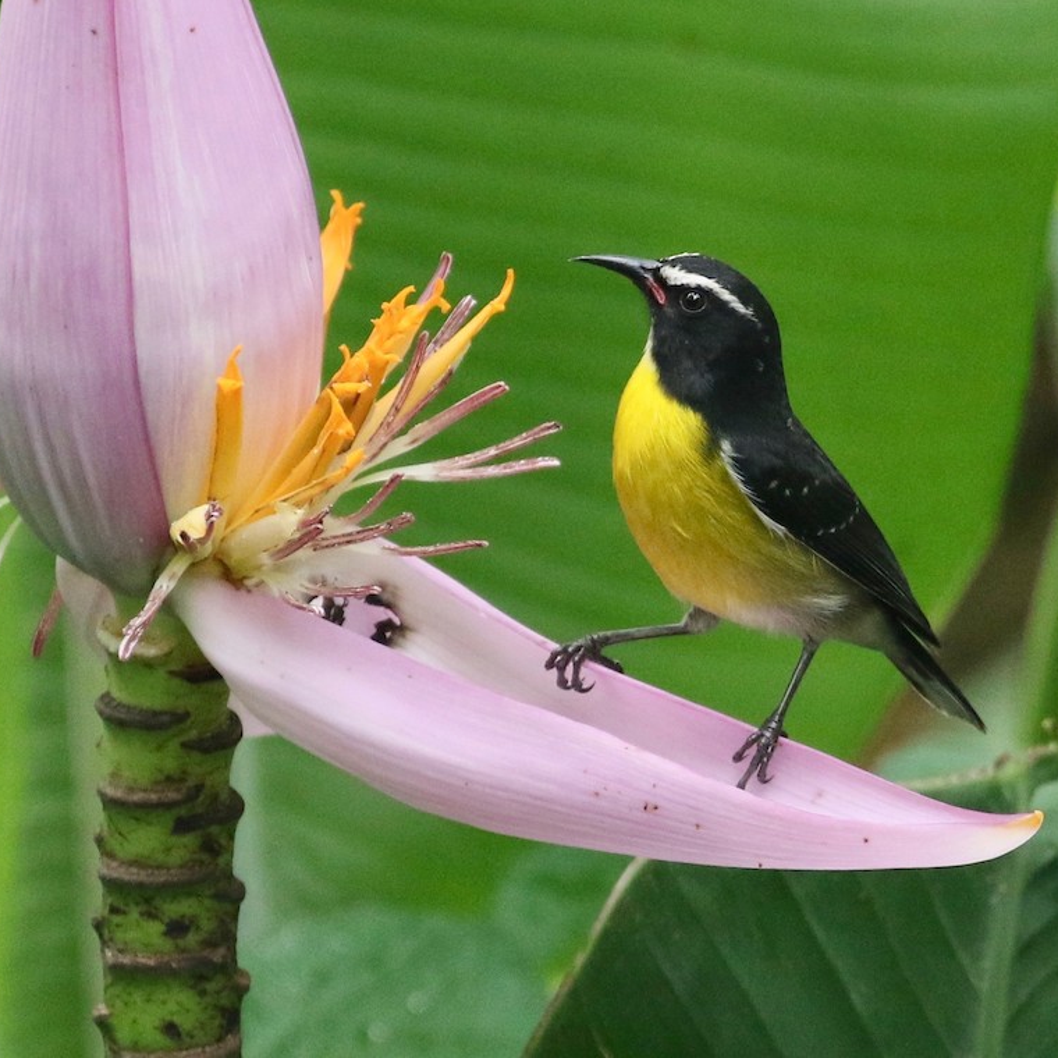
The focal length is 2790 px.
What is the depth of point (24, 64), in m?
0.38
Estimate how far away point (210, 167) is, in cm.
39.0
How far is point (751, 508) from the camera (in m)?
0.47
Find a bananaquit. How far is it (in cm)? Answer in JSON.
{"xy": [748, 494], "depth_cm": 46.2}
